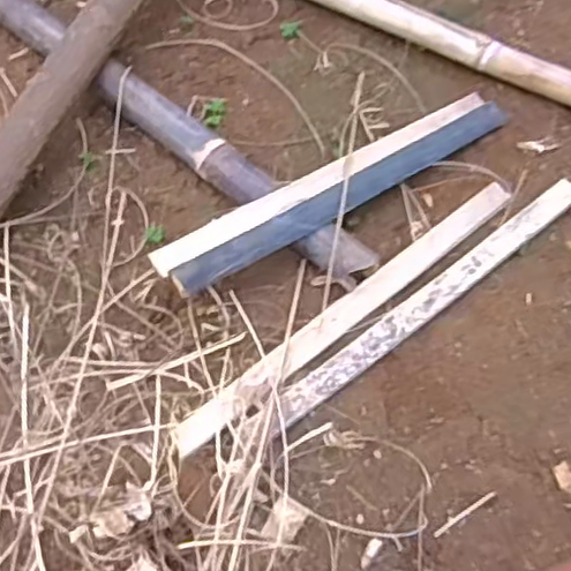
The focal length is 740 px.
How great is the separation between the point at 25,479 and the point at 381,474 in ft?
1.046

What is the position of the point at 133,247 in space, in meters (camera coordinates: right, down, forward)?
(-0.164, -0.041, 0.780)

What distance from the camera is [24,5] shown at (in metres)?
0.837

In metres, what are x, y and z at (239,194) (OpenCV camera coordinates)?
(-0.050, -0.096, 0.775)

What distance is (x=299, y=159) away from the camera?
827mm

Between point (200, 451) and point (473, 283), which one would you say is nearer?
point (200, 451)

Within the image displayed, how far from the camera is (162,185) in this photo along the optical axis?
819mm

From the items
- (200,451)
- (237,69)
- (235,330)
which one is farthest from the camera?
(237,69)

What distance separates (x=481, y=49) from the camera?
0.865 metres

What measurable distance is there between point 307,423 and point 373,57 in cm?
45.0

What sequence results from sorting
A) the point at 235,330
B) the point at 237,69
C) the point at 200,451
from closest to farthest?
the point at 200,451, the point at 235,330, the point at 237,69

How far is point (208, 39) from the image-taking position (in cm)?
88.4

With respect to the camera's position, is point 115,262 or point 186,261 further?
point 115,262

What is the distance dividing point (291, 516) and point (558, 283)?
0.363 meters

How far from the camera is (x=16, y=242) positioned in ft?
2.458

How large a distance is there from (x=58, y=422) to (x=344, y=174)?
377mm

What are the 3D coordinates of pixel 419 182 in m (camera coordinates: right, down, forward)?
(0.144, -0.114, 0.833)

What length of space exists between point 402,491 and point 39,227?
0.446 m

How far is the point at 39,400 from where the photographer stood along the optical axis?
0.668 metres

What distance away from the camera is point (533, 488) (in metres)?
0.702

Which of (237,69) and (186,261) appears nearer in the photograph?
(186,261)

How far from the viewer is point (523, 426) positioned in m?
0.726

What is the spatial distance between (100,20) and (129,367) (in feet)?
1.235
